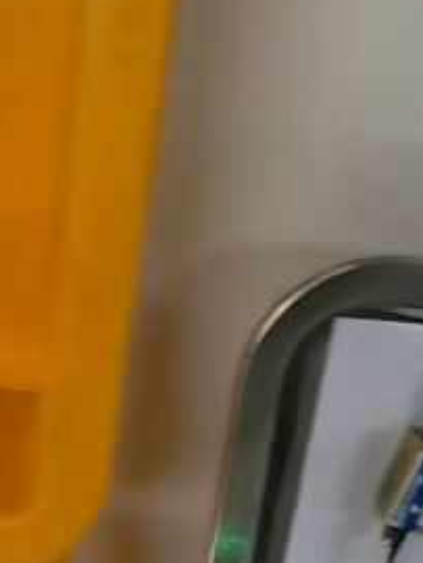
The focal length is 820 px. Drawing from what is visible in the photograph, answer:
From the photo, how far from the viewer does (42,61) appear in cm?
22.3

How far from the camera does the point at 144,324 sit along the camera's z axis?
24.6cm

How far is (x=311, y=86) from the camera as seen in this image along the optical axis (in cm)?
23.2

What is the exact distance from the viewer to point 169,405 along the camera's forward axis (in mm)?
254

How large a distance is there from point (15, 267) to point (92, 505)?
0.08 m

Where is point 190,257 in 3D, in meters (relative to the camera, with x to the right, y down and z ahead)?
(-0.006, -0.007, 0.242)

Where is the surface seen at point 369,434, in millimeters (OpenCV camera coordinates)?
(50, 49, 258)

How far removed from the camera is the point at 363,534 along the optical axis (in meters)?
0.27

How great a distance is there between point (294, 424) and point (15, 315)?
9.2cm

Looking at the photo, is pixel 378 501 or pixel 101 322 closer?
pixel 101 322

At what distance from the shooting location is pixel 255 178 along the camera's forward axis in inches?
9.34

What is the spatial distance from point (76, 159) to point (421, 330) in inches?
5.13

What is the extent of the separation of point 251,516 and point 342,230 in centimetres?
8.7

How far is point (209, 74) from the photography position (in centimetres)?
22.9

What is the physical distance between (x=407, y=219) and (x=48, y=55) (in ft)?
0.36

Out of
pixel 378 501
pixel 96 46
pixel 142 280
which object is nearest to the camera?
pixel 96 46

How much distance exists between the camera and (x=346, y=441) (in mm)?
258

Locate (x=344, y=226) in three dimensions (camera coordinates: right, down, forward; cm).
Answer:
(3.9, -1.6, 24.3)

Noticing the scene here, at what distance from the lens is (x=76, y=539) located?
188mm

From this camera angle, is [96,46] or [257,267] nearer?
[96,46]

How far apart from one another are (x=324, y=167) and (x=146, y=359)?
0.08 m

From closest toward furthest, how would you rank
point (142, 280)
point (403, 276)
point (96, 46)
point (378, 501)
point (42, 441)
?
point (96, 46)
point (42, 441)
point (403, 276)
point (142, 280)
point (378, 501)
